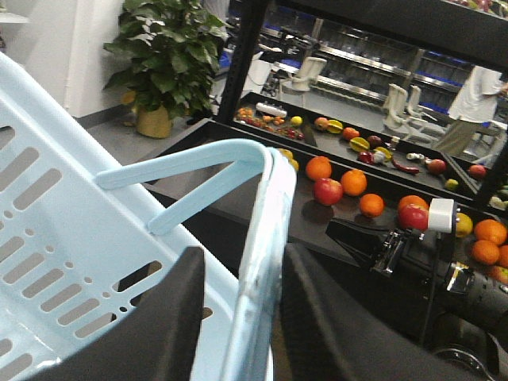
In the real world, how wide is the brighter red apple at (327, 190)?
My estimate is 9.0 centimetres.

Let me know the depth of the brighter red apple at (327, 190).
That's 121.9 centimetres.

